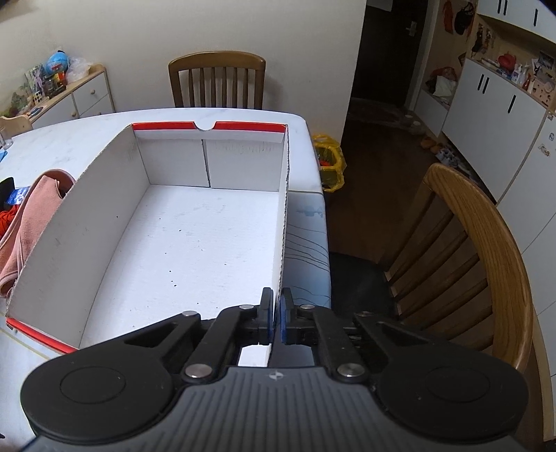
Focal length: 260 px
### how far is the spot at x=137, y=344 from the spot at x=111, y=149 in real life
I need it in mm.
286 millimetres

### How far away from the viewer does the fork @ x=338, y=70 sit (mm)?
not in frame

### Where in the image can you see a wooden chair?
x=465, y=253

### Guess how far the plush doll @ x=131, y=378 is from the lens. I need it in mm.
not in view

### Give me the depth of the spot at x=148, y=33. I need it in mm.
857 millimetres

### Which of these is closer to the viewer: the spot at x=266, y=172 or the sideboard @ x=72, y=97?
the spot at x=266, y=172

